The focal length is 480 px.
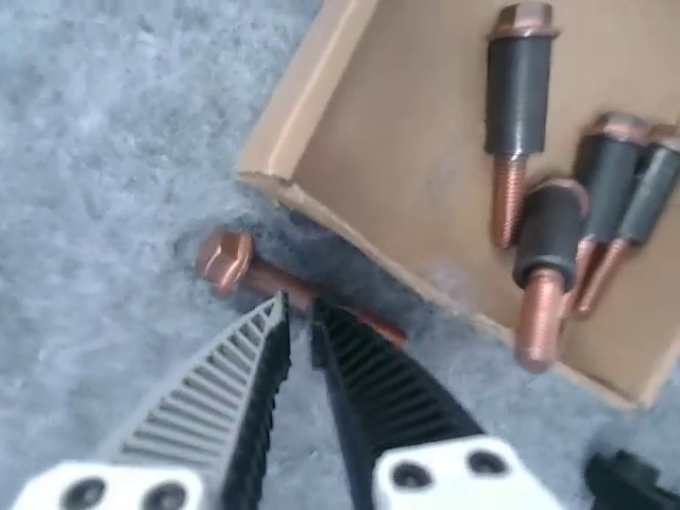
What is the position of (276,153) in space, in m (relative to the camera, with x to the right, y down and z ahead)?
(-0.012, -0.019, 0.091)

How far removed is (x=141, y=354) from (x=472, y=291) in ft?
0.342

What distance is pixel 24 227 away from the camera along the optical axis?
11.3 centimetres

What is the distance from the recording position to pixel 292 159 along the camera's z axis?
0.304 feet

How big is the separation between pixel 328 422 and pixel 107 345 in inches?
2.73

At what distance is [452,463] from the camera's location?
73 mm

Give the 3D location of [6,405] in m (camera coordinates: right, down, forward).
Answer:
(-0.082, 0.037, 0.118)

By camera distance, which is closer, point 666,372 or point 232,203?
point 232,203

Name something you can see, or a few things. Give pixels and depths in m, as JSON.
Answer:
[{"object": "box", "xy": [404, 139], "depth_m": 0.144}, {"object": "bare copper bolt", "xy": [278, 281], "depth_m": 0.132}]

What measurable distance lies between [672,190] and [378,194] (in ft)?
0.352

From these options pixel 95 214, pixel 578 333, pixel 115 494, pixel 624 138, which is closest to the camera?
pixel 115 494

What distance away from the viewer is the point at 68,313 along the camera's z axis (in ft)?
0.392

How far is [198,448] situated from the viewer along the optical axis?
0.078 metres

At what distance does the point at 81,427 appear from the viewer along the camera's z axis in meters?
0.125

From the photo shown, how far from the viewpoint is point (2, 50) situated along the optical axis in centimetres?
10.6

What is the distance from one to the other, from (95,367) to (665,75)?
21.3 cm

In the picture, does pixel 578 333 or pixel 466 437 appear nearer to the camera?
pixel 466 437

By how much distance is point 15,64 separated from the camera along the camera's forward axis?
4.22 inches
